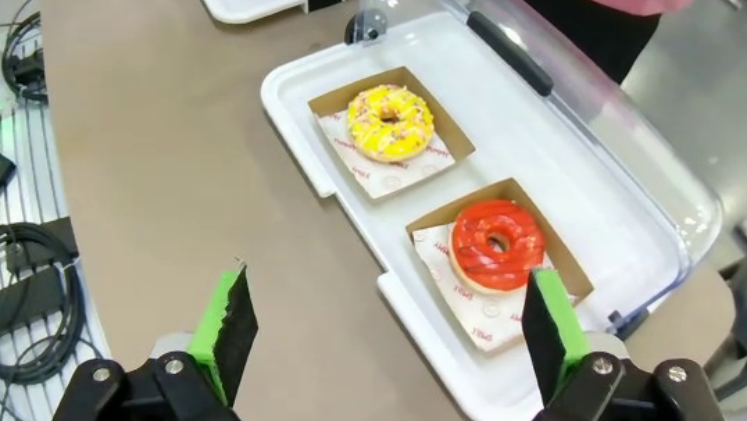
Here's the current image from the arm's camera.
Q: Camera-to-yellow donut @ x=388, y=118 range? Roughly is fine.
A: Its depth is about 54 cm.
Q: From this vantage point, how far off is the red glazed donut @ x=496, y=236? Roughly is fine.
A: About 46 cm from the camera.
Q: To grasp the yellow donut @ x=388, y=118, what opening width is needed? Roughly is fine.
A: Somewhere near 9 cm.
Q: How far off is the red glazed donut @ x=496, y=236 from the yellow donut @ x=388, y=118? Roughly is fine.
A: approx 17 cm
